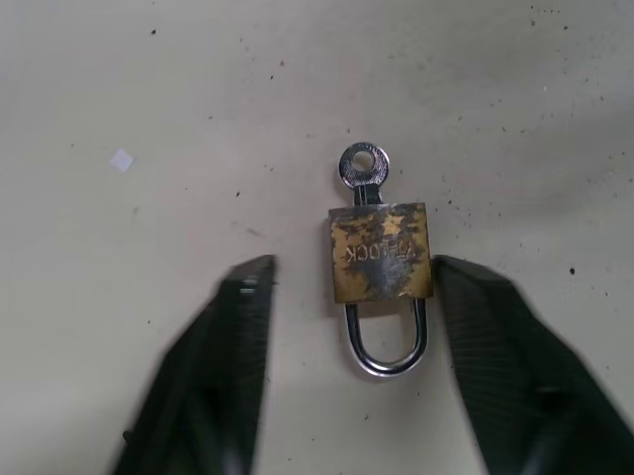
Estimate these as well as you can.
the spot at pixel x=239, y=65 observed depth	114 mm
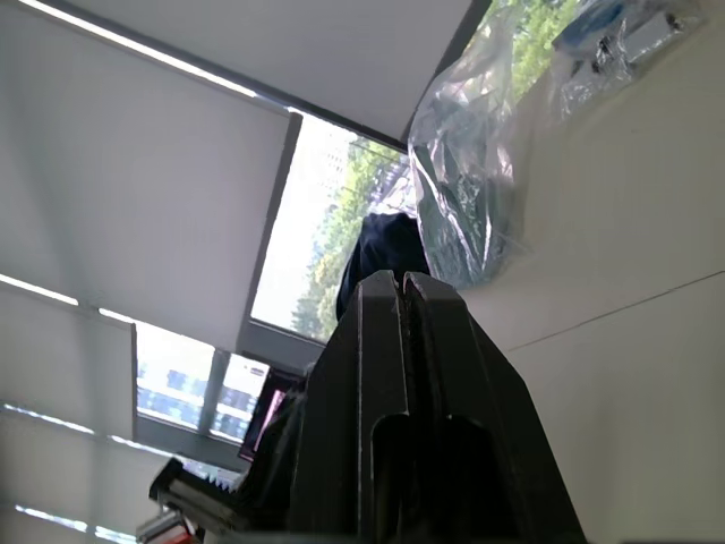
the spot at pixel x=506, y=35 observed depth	463 mm
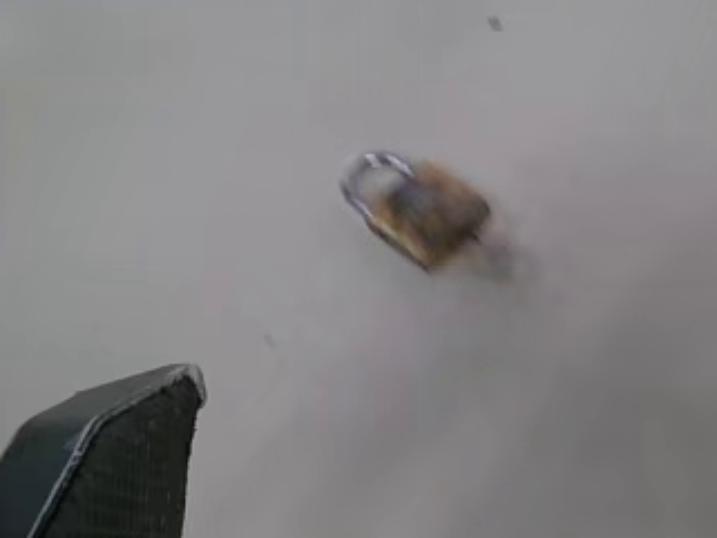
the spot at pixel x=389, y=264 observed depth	212 mm
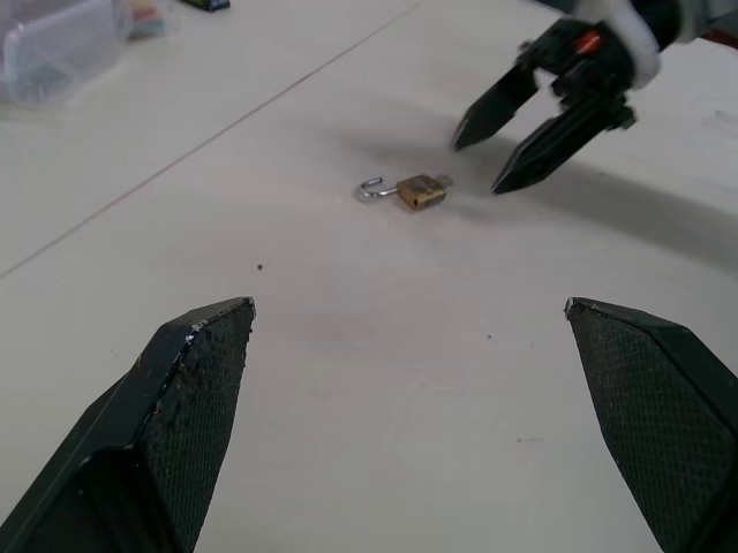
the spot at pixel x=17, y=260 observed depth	219 mm
